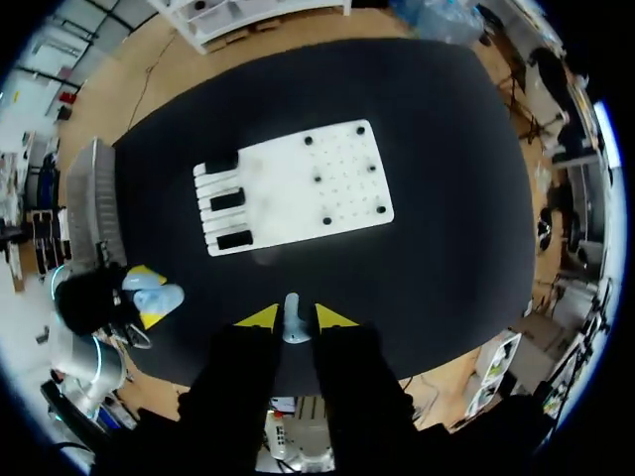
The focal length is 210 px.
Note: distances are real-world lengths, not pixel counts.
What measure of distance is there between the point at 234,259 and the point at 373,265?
220 mm

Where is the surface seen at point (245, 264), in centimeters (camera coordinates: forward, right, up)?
(32.6, -9.5, -5.3)

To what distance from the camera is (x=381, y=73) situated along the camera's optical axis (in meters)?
0.271

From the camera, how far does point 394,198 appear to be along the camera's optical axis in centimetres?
29.3

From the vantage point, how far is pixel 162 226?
337 millimetres

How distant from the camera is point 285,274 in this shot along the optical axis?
32.1 centimetres

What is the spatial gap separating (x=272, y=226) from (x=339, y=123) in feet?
0.622

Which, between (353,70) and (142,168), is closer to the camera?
(353,70)

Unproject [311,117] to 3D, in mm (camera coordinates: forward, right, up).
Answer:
(294, 10, 178)

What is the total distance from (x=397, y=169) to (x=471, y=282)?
250 millimetres

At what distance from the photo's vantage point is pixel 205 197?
0.317m

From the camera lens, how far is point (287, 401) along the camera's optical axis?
30.54 inches

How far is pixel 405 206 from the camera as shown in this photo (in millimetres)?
292

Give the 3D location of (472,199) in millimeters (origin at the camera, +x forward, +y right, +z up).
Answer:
(275, 291, 55)

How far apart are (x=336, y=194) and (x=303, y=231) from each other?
7.2 cm

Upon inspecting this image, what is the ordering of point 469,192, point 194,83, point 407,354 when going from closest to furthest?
1. point 469,192
2. point 407,354
3. point 194,83

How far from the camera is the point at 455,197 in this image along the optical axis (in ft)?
0.918

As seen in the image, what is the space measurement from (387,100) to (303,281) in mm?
326

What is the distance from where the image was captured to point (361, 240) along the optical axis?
0.304 meters

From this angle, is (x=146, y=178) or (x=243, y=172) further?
(x=146, y=178)

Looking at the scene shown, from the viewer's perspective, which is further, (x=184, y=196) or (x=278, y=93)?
(x=184, y=196)

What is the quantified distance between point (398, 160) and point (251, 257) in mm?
275

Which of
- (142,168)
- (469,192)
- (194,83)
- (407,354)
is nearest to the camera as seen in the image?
(469,192)
